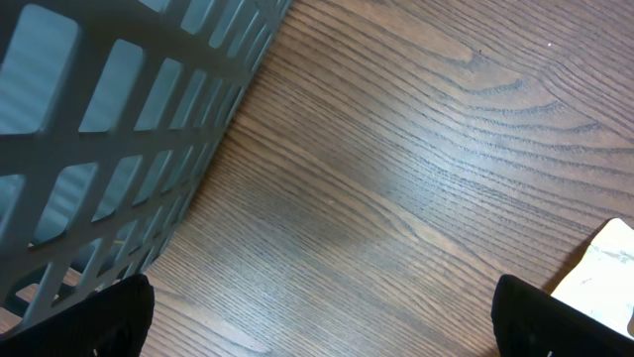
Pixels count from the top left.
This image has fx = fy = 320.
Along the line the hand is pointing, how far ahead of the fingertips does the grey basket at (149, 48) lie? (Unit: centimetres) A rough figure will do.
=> 3
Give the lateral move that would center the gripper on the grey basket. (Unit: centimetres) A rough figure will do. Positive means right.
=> -5
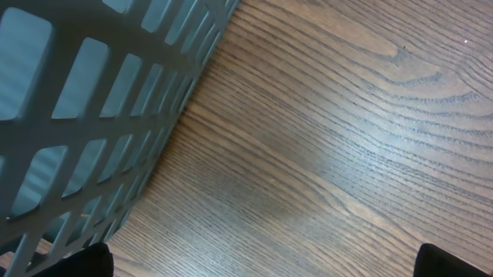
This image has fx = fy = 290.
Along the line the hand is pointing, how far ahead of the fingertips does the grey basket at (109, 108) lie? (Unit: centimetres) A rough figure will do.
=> 5
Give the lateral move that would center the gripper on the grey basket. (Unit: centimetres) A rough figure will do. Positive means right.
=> -6
